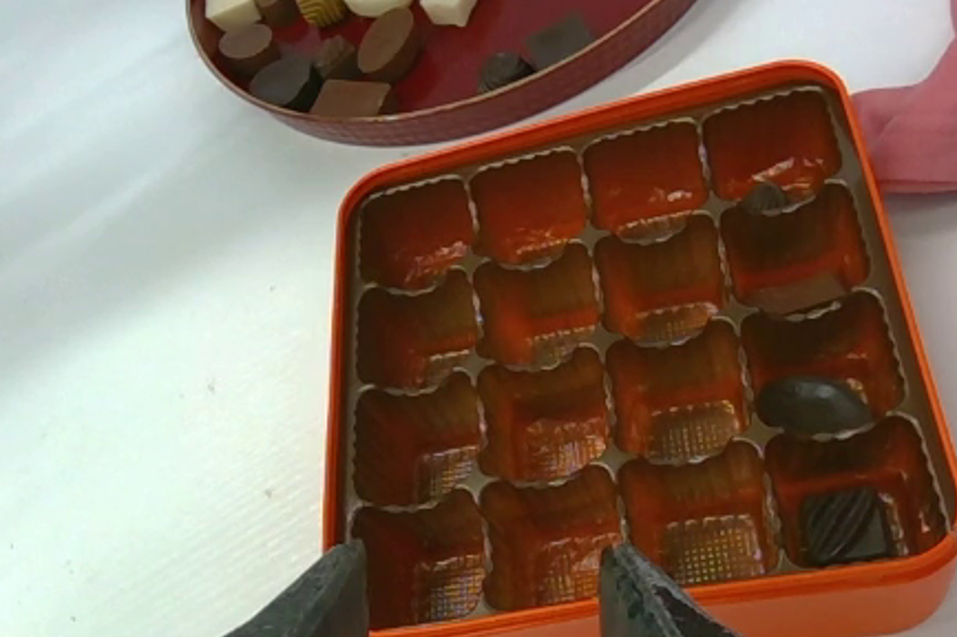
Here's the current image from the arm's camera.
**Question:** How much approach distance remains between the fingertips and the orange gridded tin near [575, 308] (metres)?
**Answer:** 0.178 m

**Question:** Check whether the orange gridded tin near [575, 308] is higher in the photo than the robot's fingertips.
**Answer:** yes

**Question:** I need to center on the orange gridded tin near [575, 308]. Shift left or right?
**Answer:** right

